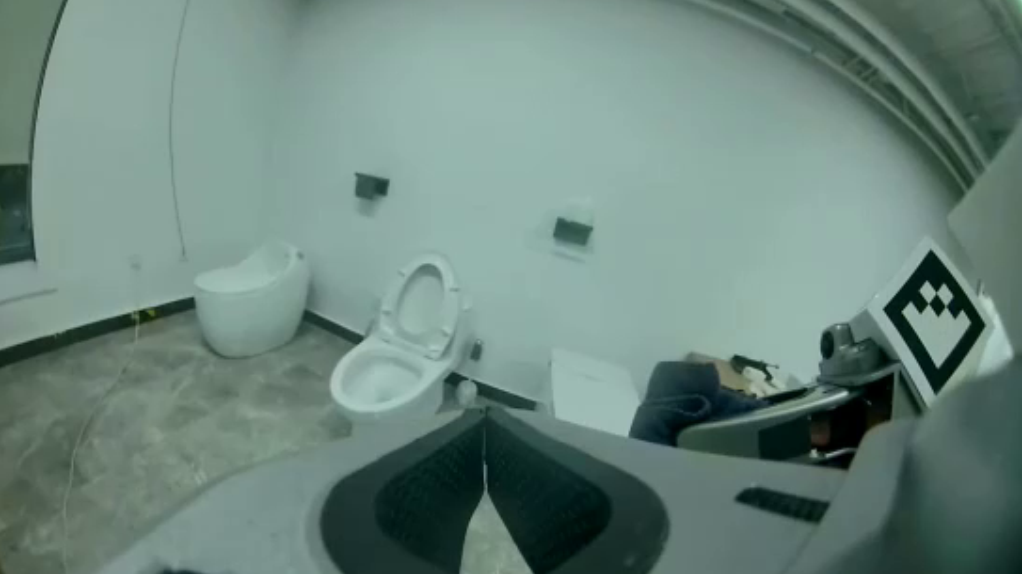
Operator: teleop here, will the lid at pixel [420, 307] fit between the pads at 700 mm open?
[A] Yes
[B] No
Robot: A
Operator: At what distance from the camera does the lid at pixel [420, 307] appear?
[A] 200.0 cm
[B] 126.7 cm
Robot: B
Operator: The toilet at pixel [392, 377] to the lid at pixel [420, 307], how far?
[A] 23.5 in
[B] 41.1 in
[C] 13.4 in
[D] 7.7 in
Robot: C
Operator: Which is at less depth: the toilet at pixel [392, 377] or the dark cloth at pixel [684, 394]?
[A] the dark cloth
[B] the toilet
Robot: A
